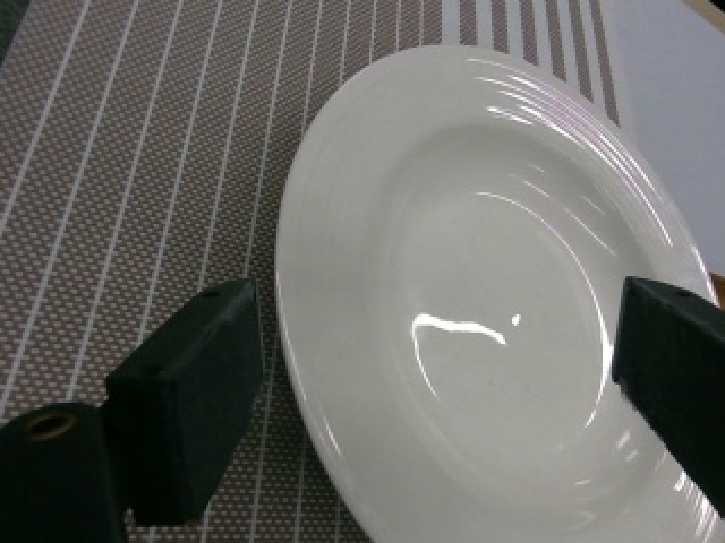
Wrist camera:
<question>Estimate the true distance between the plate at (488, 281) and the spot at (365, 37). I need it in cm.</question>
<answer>12.4</answer>
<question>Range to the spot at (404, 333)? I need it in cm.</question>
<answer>16.9</answer>
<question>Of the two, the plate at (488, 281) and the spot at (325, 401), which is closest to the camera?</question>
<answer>spot at (325, 401)</answer>
